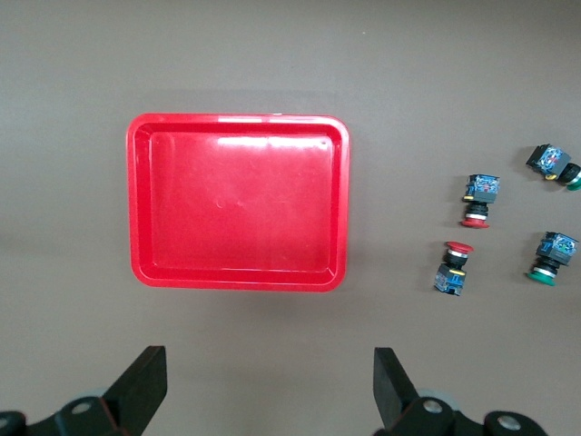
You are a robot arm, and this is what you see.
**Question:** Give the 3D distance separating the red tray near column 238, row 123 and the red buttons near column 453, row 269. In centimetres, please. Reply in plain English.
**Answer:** Measured point to point, the red tray near column 238, row 123 and the red buttons near column 453, row 269 are 39 centimeters apart.

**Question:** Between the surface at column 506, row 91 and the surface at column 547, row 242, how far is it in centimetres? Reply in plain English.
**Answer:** A straight line from the surface at column 547, row 242 to the surface at column 506, row 91 would be 24 centimeters long.

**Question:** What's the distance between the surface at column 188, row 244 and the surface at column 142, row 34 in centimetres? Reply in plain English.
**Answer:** Going straight from the surface at column 188, row 244 to the surface at column 142, row 34 covers 33 centimeters.

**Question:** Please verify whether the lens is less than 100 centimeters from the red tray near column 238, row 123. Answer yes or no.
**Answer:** yes

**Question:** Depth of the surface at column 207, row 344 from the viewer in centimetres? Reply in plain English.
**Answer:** The camera sees the surface at column 207, row 344 at a depth of 60 centimeters.

